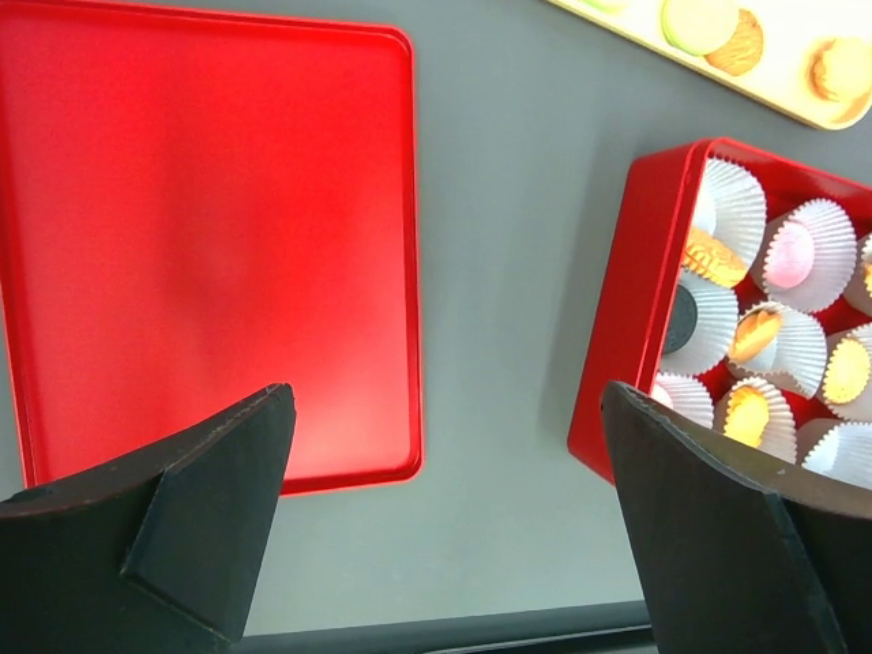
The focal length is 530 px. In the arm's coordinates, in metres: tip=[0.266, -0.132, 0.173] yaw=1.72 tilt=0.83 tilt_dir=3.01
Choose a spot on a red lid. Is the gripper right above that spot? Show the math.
Red lid: pixel (207, 170)
Going straight down, the gripper lands at: (369, 341)
Error right in the image ≈ -0.082 m
Error up in the image ≈ 0.090 m
Image right, in the arm's axes = (cos(yaw), sin(yaw)) = (cos(1.72), sin(1.72)) = (-0.149, 0.989)
Image up, in the arm's axes = (-sin(yaw), cos(yaw)) = (-0.989, -0.149)
Move = error right * image right + error up * image up = -0.082 * (-0.149, 0.989) + 0.090 * (-0.989, -0.149) = (-0.077, -0.095) m
Goal = tip + move = (0.266, -0.132) + (-0.077, -0.095) = (0.189, -0.227) m
Distance to move = sqrt((-0.077)^2 + (-0.095)^2) = 0.122 m
Lined up (within 0.02 m)? 0.122 >= 0.02, so no
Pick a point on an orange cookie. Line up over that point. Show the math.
Orange cookie: pixel (737, 57)
Going straight down, the gripper lands at: (369, 341)
Error right in the image ≈ 0.232 m
Error up in the image ≈ 0.172 m
Image right, in the arm's axes = (cos(yaw), sin(yaw)) = (cos(1.72), sin(1.72)) = (-0.149, 0.989)
Image up, in the arm's axes = (-sin(yaw), cos(yaw)) = (-0.989, -0.149)
Move = error right * image right + error up * image up = 0.232 * (-0.149, 0.989) + 0.172 * (-0.989, -0.149) = (-0.205, 0.204) m
Goal = tip + move = (0.266, -0.132) + (-0.205, 0.204) = (0.061, 0.072) m
Distance to move = sqrt((-0.205)^2 + 0.204^2) = 0.289 m
Lined up already (within 0.02 m)? 0.289 >= 0.02, so no
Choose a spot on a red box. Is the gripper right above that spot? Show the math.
Red box: pixel (628, 334)
Going straight down, the gripper lands at: (369, 341)
Error right in the image ≈ 0.143 m
Error up in the image ≈ 0.002 m
Image right, in the arm's axes = (cos(yaw), sin(yaw)) = (cos(1.72), sin(1.72)) = (-0.149, 0.989)
Image up, in the arm's axes = (-sin(yaw), cos(yaw)) = (-0.989, -0.149)
Move = error right * image right + error up * image up = 0.143 * (-0.149, 0.989) + 0.002 * (-0.989, -0.149) = (-0.023, 0.141) m
Goal = tip + move = (0.266, -0.132) + (-0.023, 0.141) = (0.243, 0.009) m
Distance to move = sqrt((-0.023)^2 + 0.141^2) = 0.143 m
Lined up (within 0.02 m)? 0.143 >= 0.02, so no
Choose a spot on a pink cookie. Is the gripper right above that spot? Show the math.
Pink cookie: pixel (788, 265)
Going straight down, the gripper lands at: (369, 341)
Error right in the image ≈ 0.282 m
Error up in the image ≈ 0.042 m
Image right, in the arm's axes = (cos(yaw), sin(yaw)) = (cos(1.72), sin(1.72)) = (-0.149, 0.989)
Image up, in the arm's axes = (-sin(yaw), cos(yaw)) = (-0.989, -0.149)
Move = error right * image right + error up * image up = 0.282 * (-0.149, 0.989) + 0.042 * (-0.989, -0.149) = (-0.084, 0.273) m
Goal = tip + move = (0.266, -0.132) + (-0.084, 0.273) = (0.182, 0.141) m
Distance to move = sqrt((-0.084)^2 + 0.273^2) = 0.286 m
Lined up (within 0.02 m)? 0.286 >= 0.02, so no
